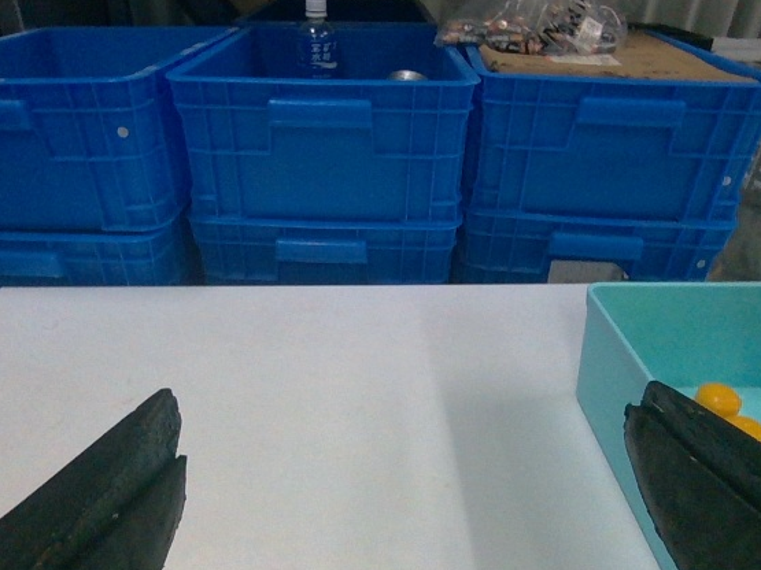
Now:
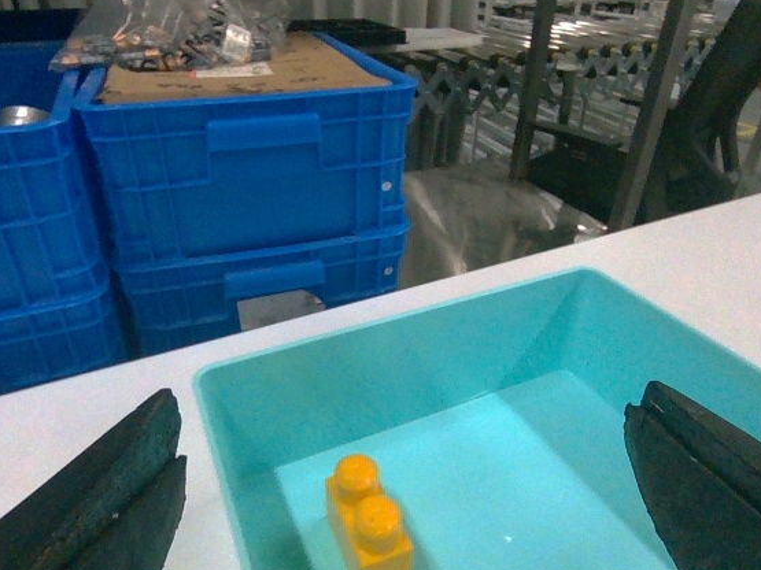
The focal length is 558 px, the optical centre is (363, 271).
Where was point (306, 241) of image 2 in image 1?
[630, 219]
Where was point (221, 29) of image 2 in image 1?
[578, 21]
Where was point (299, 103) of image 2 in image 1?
[668, 90]
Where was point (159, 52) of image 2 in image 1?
[522, 37]
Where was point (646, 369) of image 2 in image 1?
out of view
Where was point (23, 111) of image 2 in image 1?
[409, 75]
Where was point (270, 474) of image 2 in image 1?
hidden
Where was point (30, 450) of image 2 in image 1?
[409, 327]
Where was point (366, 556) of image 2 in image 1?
hidden
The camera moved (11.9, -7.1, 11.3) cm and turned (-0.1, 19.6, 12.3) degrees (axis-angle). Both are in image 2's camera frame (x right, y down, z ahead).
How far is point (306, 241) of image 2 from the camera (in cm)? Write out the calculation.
In image 1: (630, 219)
Lens distortion: small
Corrected for the turn = (630, 219) rotated by (0.1, -19.6, -12.3) degrees = (407, 191)
Disparity in x = 407 - 306 = 101 px
Pixels from centre = 407 - 363 = 44 px
Depth = (focal length × move right - pixels from centre × move ahead) / disparity = (558 × 11.9 - 44 × 11.3) / 101 = (6640.2 - 497.2) / 101 = 6143 / 101 = 60.8 cm
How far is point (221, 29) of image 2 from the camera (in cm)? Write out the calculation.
In image 1: (578, 21)
Lens distortion: small
Corrected for the turn = (578, 21) rotated by (0.1, -19.6, -12.3) degrees = (325, 15)
Disparity in x = 325 - 221 = 104 px
Pixels from centre = 325 - 363 = -38 px
Depth = (focal length × move right - pixels from centre × move ahead) / disparity = (558 × 11.9 - (-38) × 11.3) / 104 = (6640.2 - (-429.4)) / 104 = 7069.6 / 104 = 68.0 cm
